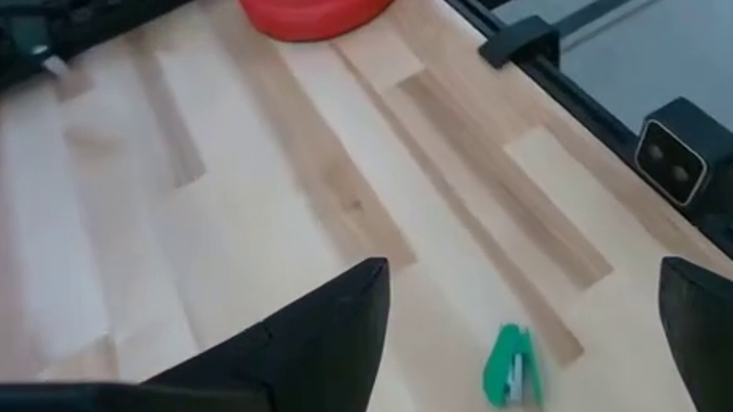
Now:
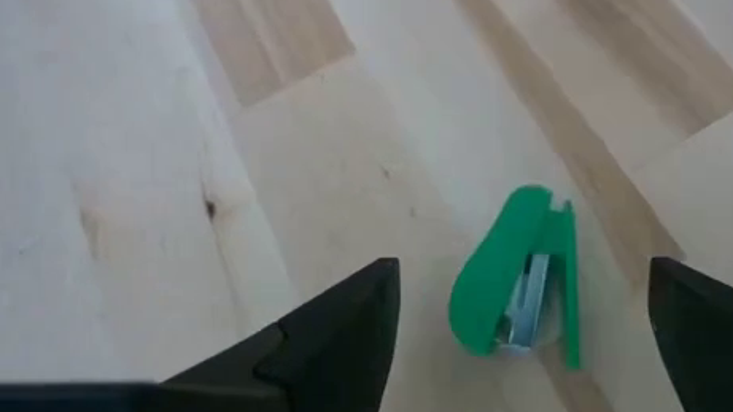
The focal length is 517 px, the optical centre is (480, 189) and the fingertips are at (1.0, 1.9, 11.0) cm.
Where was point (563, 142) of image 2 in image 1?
[523, 299]
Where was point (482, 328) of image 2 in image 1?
[498, 392]
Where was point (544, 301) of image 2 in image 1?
[523, 375]
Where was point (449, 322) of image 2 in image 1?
[483, 390]
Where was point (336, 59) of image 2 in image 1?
[411, 265]
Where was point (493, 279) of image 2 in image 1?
[499, 367]
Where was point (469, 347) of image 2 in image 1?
[493, 403]
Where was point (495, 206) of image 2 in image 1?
[495, 334]
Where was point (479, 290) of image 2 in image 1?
[494, 373]
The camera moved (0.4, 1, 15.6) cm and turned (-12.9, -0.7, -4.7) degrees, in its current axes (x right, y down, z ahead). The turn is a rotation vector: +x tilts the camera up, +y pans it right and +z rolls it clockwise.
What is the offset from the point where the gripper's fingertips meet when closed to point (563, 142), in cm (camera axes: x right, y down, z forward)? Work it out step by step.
In image 1: (523, 299)
Lens distortion: small
Without the rotation = (523, 299) rotated by (12.9, 0.7, 4.7) degrees = (524, 184)
Disparity in y = 184 - 142 = 42 px
Pixels from centre = 184 - 189 = -5 px
Depth = (focal length × move down - pixels from centre × move ahead) / disparity = (517 × 1 - (-5) × 15.6) / 42 = (517 - (-78)) / 42 = 595 / 42 = 14.2 cm
Right of the camera = (x - centre x) × depth / focal length = (563 - 480) × 14.2 / 517 = 2.3 cm
Down from the camera = (y - centre y) × depth / focal length = (142 - 189) × 14.2 / 517 = -1.3 cm
From the fingertips = (right, down, depth) - fingertips = (2.3, -1.3, 14.2) - (1.0, 1.9, 11.0) = (1.3, -3.2, 3.2) cm
Between the fingers? no
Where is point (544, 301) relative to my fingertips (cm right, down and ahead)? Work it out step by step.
In image 1: (523, 375)
Lens distortion: small
Without the rotation = (523, 375) rotated by (12.9, 0.7, 4.7) degrees = (517, 255)
Disparity in y = 255 - 301 = -46 px
Pixels from centre = 255 - 189 = 66 px
Depth = (focal length × move down - pixels from centre × move ahead) / disparity = (517 × 1 - 66 × 15.6) / (-46) = (517 - 1029.6) / (-46) = -512.6 / (-46) = 11.1 cm
Right of the camera = (x - centre x) × depth / focal length = (544 - 480) × 11.1 / 517 = 1.4 cm
Down from the camera = (y - centre y) × depth / focal length = (301 - 189) × 11.1 / 517 = 2.4 cm
From the fingertips = (right, down, depth) - fingertips = (1.4, 2.4, 11.1) - (1.0, 1.9, 11.0) = (0.4, 0.5, 0.1) cm
Between the fingers? yes
